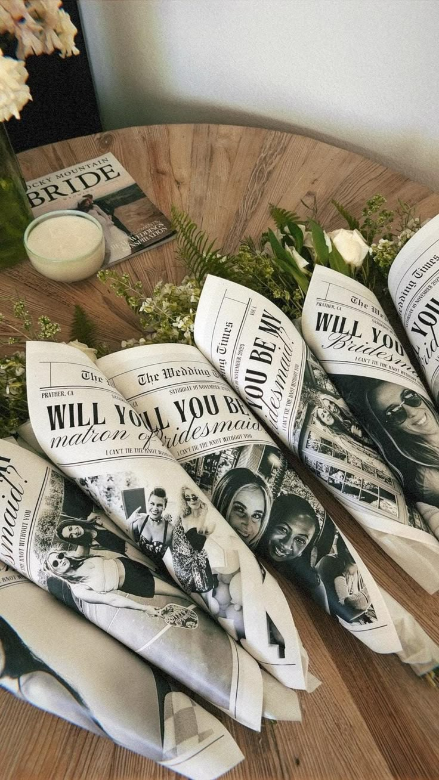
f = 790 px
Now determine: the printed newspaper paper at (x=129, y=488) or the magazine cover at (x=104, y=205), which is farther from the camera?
the magazine cover
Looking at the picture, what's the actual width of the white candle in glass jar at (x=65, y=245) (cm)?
approx. 10.9 centimeters
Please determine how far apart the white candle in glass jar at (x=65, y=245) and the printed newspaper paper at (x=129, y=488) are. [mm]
approx. 425 millimeters
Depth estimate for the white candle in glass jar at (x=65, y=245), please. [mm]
approx. 1054 millimeters
